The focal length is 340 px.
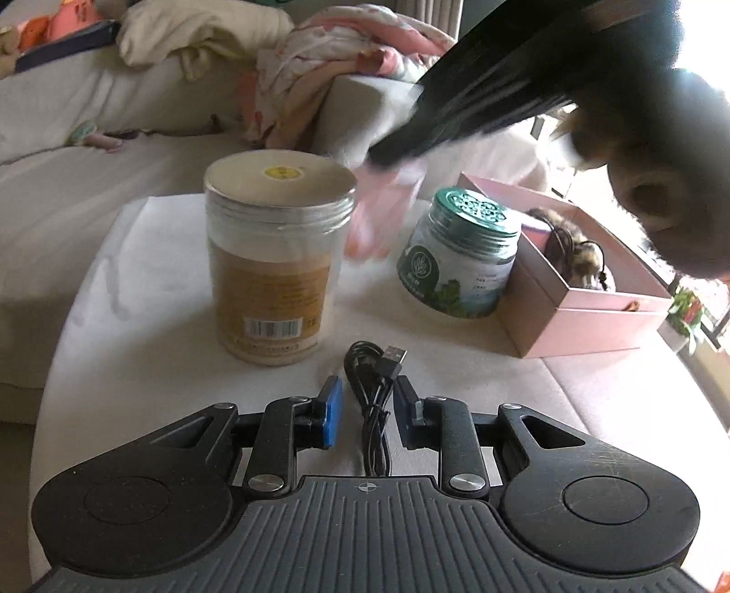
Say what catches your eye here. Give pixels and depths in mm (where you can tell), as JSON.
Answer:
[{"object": "green-lidded jar", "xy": [461, 260], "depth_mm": 214}, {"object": "tan-lidded jar", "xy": [273, 255], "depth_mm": 142}, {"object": "white tabletop", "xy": [136, 346], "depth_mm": 174}, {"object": "bundled black usb cable", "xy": [372, 397]}, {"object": "pink box", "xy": [588, 314], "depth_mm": 218}]

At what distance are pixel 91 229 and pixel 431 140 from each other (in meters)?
0.465

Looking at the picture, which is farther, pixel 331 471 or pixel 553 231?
pixel 553 231

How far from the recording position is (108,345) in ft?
0.550

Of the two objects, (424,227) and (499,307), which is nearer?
(424,227)

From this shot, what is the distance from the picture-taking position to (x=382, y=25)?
0.452 meters

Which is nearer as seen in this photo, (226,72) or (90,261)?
(90,261)

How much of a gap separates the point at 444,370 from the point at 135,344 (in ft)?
0.651

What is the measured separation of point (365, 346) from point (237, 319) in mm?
78

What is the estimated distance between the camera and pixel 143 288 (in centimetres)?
21.0

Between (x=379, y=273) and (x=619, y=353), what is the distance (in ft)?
0.833

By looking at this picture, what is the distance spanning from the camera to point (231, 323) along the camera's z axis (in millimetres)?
171

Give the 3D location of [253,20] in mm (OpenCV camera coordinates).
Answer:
(-272, -676, 580)

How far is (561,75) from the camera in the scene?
0.091 metres

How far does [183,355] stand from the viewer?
18.0 cm

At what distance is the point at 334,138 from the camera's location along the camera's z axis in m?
0.465

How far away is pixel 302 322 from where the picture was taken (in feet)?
0.574

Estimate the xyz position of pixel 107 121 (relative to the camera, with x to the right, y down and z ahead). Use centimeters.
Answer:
(-67.6, -46.7, 60.2)
